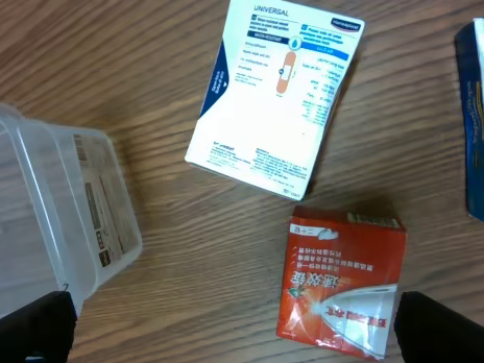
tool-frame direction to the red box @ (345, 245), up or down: Down.
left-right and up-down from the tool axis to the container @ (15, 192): Left 8.0 inches, down 2.6 inches.
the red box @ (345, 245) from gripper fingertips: 5.4 inches.
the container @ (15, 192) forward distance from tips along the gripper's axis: 8.3 inches.
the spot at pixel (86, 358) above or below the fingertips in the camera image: Below.
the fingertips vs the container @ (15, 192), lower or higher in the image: Lower.
